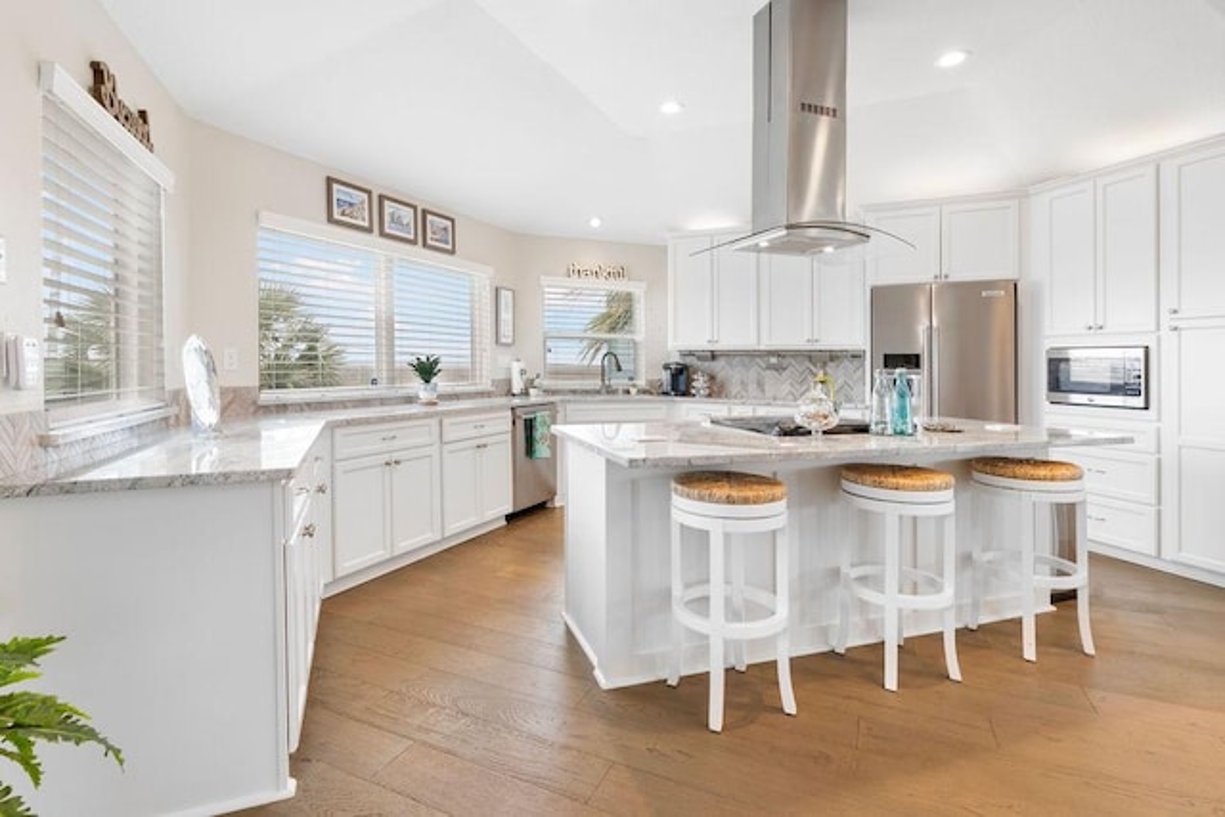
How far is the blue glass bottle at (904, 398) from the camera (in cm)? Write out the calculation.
Edges: (899, 368), (903, 435)
Real size ≈ 28.2 cm
Apparent size = √((903 - 899)² + (435 - 368)²) = 67 px
Focal length ≈ 640 px
Distance = focal length × real size / apparent size = 640 × 28.2 / 67 = 269.4 cm
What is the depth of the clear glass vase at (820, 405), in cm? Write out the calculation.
Edges: (817, 381), (817, 435)
Real size ≈ 22.8 cm
Apparent size = 435 - 381 = 54 px
Distance = focal length × real size / apparent size = 640 × 22.8 / 54 = 270.2 cm
